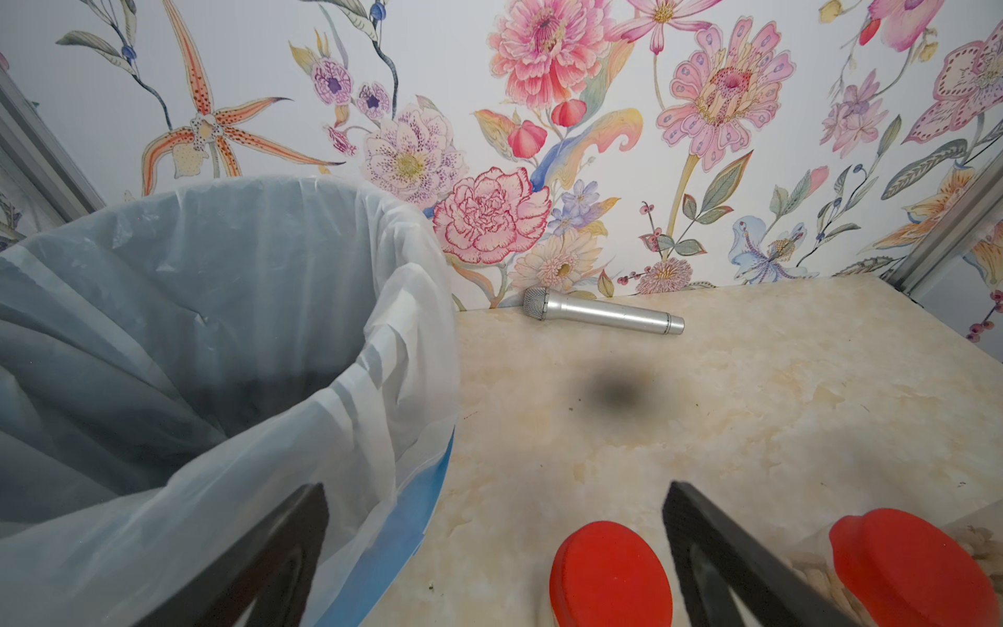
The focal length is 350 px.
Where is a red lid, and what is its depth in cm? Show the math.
Location: (609, 575)
Edges: (551, 574), (665, 574)
Apparent size = 665 - 551 = 114 px
Physical size: about 6.8 cm
Distance from the camera = focal length * physical size / apparent size = 350 * 6.8 / 114 = 20.9 cm
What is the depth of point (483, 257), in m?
0.503
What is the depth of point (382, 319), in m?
0.164
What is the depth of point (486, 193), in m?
0.445
